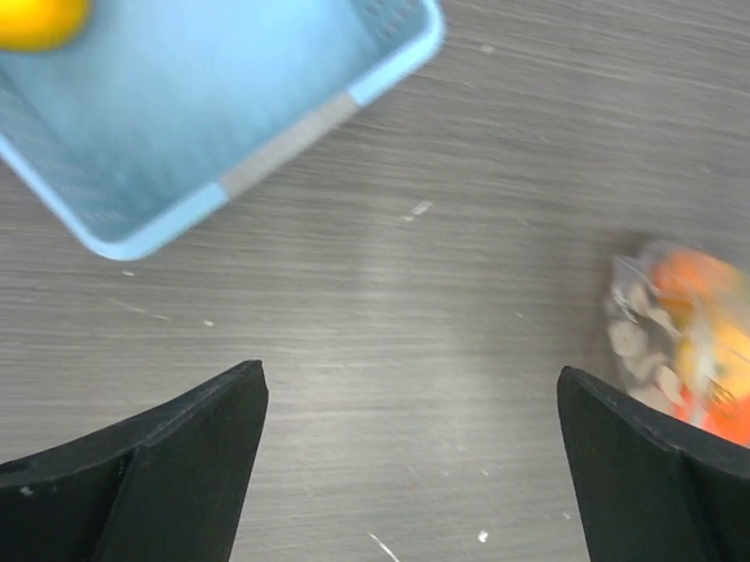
- Camera view: the yellow fruit at pixel [745, 345] left or right of the gripper?
- Right
- how far is the basket at pixel [140, 124] away from the gripper tips
- 10.2 in
- left or right of the jaws: the orange fruit at pixel [736, 421]
- Right
